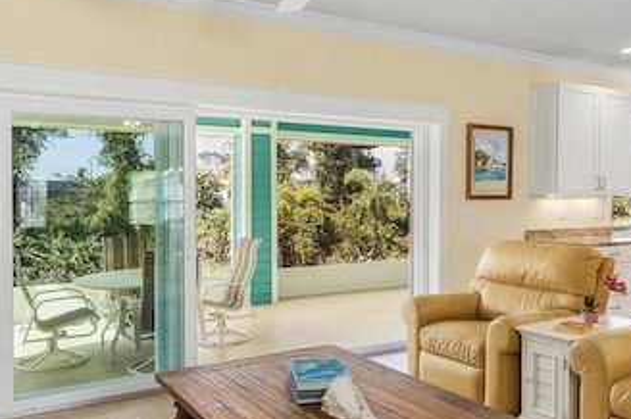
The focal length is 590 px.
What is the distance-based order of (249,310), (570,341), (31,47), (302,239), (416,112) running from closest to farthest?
1. (570,341)
2. (31,47)
3. (416,112)
4. (249,310)
5. (302,239)

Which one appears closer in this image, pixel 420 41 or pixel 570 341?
pixel 570 341

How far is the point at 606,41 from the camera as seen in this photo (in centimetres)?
504

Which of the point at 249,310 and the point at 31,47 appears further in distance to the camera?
the point at 249,310

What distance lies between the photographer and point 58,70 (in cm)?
350

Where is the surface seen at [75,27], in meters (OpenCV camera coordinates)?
(-1.43, -1.08, 3.56)

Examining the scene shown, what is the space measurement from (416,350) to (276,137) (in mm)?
4332

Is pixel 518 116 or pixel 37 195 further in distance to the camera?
pixel 518 116

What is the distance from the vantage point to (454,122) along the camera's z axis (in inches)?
199

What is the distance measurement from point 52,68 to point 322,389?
249cm

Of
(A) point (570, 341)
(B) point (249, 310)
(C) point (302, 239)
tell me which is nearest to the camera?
(A) point (570, 341)

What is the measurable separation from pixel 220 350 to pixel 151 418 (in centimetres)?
167

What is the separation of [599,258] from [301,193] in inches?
194

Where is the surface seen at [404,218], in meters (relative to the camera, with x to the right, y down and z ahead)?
(1.33, 0.14, 8.76)

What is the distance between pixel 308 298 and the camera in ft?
25.7

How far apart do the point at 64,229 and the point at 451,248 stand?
3.06 m

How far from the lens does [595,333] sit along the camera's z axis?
280cm

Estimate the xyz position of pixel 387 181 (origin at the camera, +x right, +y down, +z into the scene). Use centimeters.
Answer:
(106, -40, 864)

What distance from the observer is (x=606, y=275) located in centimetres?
341

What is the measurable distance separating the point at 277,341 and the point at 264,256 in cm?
219

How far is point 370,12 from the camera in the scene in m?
4.30

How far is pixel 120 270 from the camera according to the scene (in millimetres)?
3836

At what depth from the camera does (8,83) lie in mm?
3363
